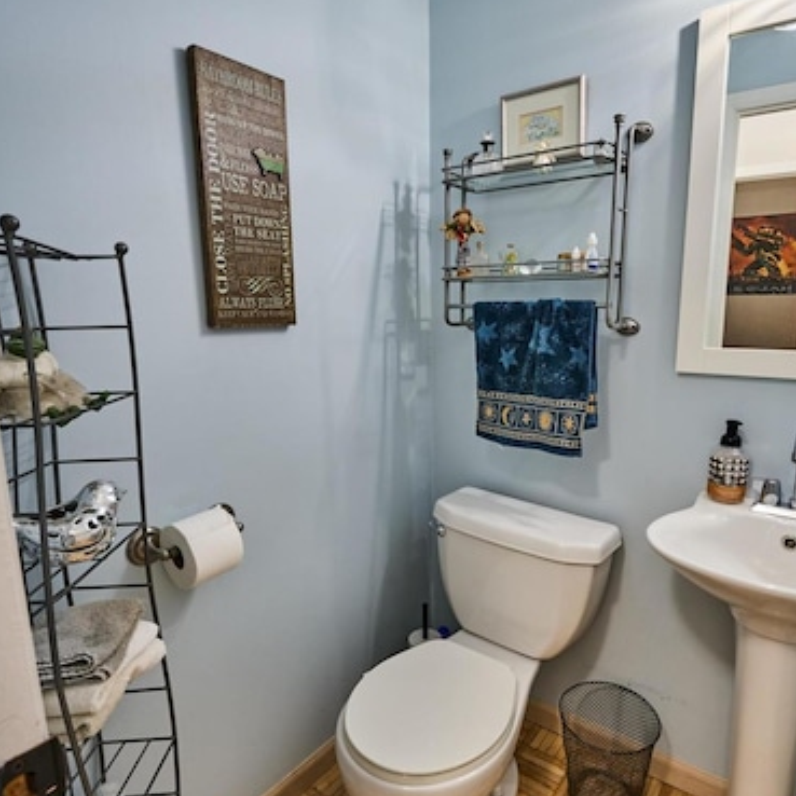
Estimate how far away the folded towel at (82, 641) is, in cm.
84.9
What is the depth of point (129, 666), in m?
0.780
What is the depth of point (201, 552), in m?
1.123
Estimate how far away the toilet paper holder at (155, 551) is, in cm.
112.3
